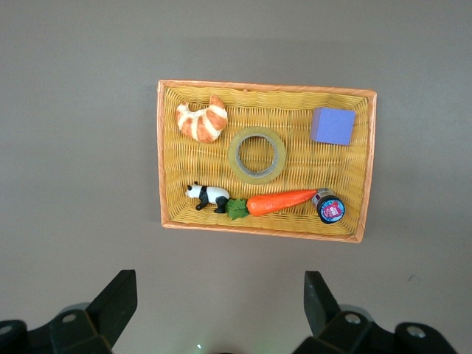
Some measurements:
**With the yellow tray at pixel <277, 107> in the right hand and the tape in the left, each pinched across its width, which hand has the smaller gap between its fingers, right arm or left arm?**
Left arm.

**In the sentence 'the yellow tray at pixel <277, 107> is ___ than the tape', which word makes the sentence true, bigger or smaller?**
Bigger.

